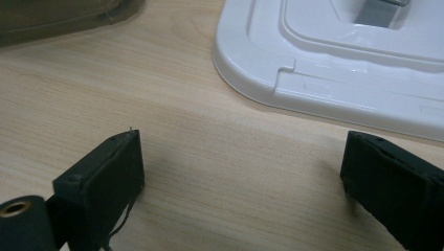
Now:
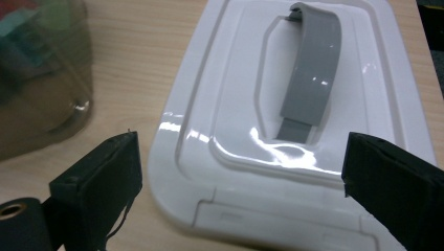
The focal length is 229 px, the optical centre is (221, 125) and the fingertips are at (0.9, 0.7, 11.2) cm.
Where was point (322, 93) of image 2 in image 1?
out of view
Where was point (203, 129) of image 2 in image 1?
[272, 9]
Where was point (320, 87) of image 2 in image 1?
out of view
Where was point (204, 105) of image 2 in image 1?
out of view
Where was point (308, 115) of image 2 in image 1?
out of view
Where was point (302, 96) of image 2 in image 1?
out of view
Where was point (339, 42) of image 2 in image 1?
out of view
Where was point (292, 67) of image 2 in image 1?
out of view
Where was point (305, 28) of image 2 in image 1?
out of view
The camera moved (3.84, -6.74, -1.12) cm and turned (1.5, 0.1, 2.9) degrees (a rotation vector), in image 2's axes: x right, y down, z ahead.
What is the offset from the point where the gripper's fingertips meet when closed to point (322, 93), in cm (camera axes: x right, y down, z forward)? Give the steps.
In image 1: out of view, so can't triangulate
Depth by eye: about 13.3 cm
Right of the camera = (x - centre x) * depth / focal length = (322 - 221) * 13.3 / 229 = 5.9 cm
Down from the camera = (y - centre y) * depth / focal length = (93 - 125) * 13.3 / 229 = -1.9 cm
From the fingertips = (right, down, depth) - fingertips = (5.9, -1.9, 13.3) - (0.9, 0.7, 11.2) = (5.0, -2.6, 2.1) cm
If I closed now, would that point be between the fingertips? no
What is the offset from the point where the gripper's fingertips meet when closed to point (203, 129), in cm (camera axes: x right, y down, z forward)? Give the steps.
In image 1: (272, 9)
Lens distortion: small
Corrected for the turn = (272, 9) rotated by (-1.5, -0.1, -2.9) degrees = (265, 14)
Shift in y = 14 - 129 = -115 px
Pixels from centre = 14 - 125 = -111 px
Depth = (focal length * move down - pixels from centre * move ahead) / shift = (229 * (-6.74) - (-111) * (-1.12)) / (-115) = (-1543.46 - 124.32) / (-115) = -1667.78 / (-115) = 14.5 cm
Right of the camera = (x - centre x) * depth / focal length = (203 - 221) * 14.5 / 229 = -1.1 cm
Down from the camera = (y - centre y) * depth / focal length = (129 - 125) * 14.5 / 229 = 0.3 cm
From the fingertips = (right, down, depth) - fingertips = (-1.1, 0.3, 14.5) - (0.9, 0.7, 11.2) = (-2.0, -0.4, 3.3) cm
If I closed now, would that point be between the fingertips? no
